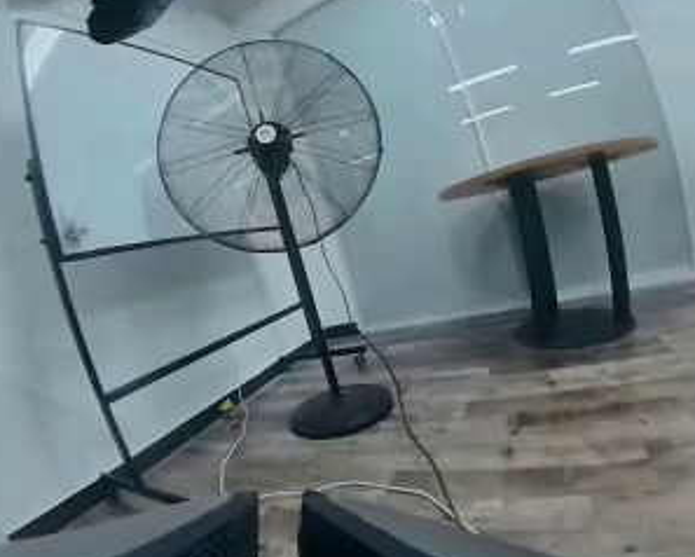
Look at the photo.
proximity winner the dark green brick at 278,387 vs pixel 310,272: Not in this picture.
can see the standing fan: YES.
